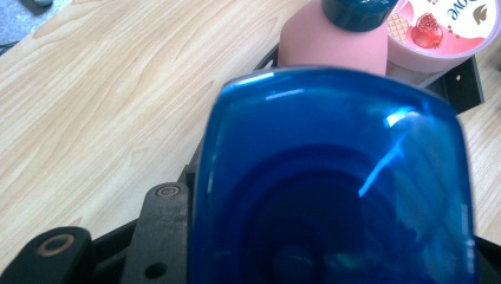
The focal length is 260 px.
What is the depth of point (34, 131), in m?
0.252
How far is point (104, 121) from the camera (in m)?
0.253
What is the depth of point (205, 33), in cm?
27.4
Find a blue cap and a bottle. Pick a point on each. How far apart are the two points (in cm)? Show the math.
Blue cap: at (357, 14), depth ≈ 13.0 cm
Bottle: at (334, 33), depth ≈ 14.5 cm
Gap across the image ≈ 0.7 cm
Depth gap = 14.5 - 13.0 = 1.5 cm
Straight-line distance = √(gap across the image² + depth gap²) = √(0.7² + 1.5²) = 1.7 cm
